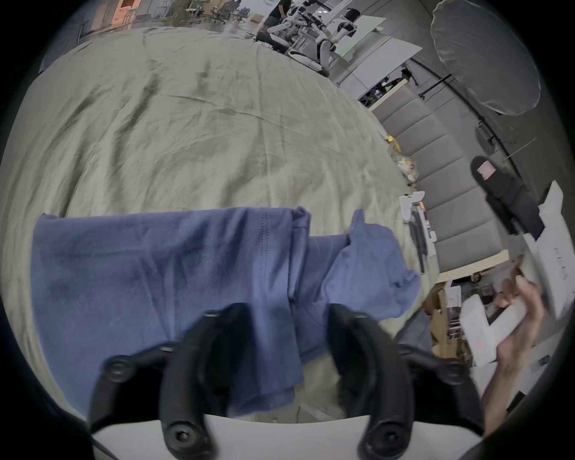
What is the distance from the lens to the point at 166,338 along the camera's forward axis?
0.090 metres

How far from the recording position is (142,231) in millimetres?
99

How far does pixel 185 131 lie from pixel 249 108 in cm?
12.0

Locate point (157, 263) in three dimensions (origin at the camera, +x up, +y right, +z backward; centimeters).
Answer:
(-2.5, -9.8, -10.2)

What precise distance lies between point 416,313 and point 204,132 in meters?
0.534

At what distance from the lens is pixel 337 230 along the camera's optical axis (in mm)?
228

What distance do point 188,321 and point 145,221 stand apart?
84 mm

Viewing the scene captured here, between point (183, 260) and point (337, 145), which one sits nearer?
point (183, 260)

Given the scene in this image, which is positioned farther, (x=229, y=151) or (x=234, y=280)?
(x=229, y=151)

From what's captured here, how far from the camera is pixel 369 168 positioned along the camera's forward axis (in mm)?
398

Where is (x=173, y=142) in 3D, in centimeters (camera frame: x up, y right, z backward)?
(9.2, -11.9, -13.7)

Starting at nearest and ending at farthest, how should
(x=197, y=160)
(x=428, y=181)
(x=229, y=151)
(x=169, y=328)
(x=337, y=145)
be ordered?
(x=169, y=328), (x=197, y=160), (x=229, y=151), (x=337, y=145), (x=428, y=181)

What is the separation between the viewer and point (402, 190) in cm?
53.3

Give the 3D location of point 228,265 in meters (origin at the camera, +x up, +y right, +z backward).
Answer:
(-0.028, -0.048, -0.130)

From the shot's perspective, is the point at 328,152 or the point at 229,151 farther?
the point at 328,152

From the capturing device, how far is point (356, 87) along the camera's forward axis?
2.039m

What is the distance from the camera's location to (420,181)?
27.23 inches

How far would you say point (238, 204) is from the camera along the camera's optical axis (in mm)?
158

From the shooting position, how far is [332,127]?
1.212ft

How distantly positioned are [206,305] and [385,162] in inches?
26.21

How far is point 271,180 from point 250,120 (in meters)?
0.109

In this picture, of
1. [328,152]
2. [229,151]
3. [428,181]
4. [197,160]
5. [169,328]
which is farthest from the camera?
[428,181]

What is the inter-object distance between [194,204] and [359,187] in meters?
0.297
